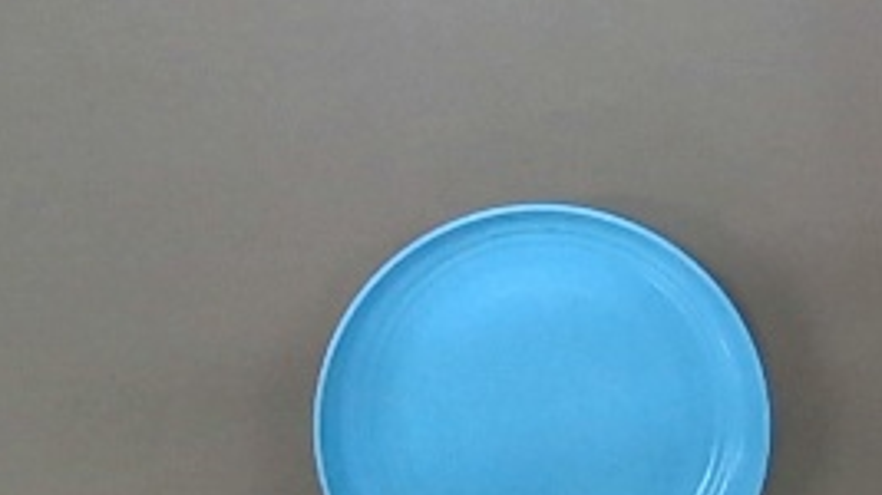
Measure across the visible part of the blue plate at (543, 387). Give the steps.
Real span ≈ 19.8 cm
Edge pixels: (315, 429), (768, 429)
Span in the image = 768 − 315 = 453 px
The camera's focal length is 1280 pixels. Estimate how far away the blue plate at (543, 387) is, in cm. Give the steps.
Distance = focal length × real span ÷ span in the image = 1280 × 19.8 ÷ 453 = 55.9 cm
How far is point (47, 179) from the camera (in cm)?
57.3
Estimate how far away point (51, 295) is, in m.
0.57
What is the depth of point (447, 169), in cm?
57.4
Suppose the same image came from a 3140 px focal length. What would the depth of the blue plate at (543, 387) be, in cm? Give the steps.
Distance = focal length × real span ÷ span in the image = 3140 × 19.8 ÷ 453 = 137.2 cm
